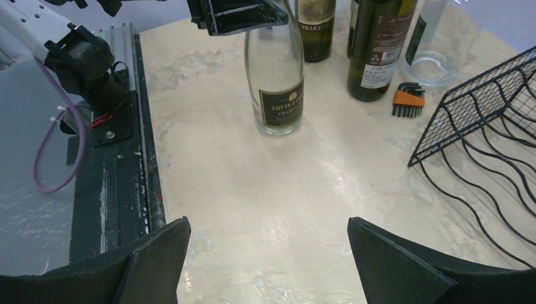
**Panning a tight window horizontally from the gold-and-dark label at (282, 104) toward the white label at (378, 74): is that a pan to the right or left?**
right

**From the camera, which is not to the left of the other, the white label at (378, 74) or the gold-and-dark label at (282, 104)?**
the white label

